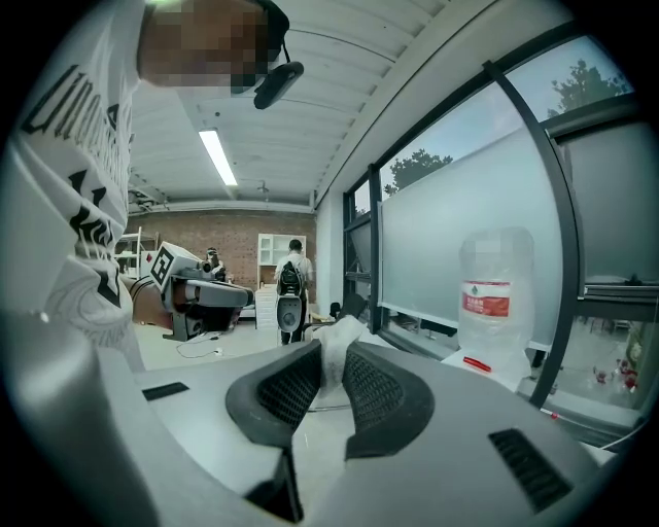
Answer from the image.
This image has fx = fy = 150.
The distance between the lens and the white wad seen at (338, 331) is 0.3 feet.
Pixel (350, 232) is at a depth of 8.6 feet.
The depth at pixel (412, 260) is 4.6 feet.
Of pixel (339, 207) and pixel (372, 204), the camera is farther from pixel (339, 207).
Looking through the camera, pixel (253, 225) is about 10.6 feet away.
The white wad seen at (338, 331) and pixel (253, 225) sit about 12.1 feet from each other.
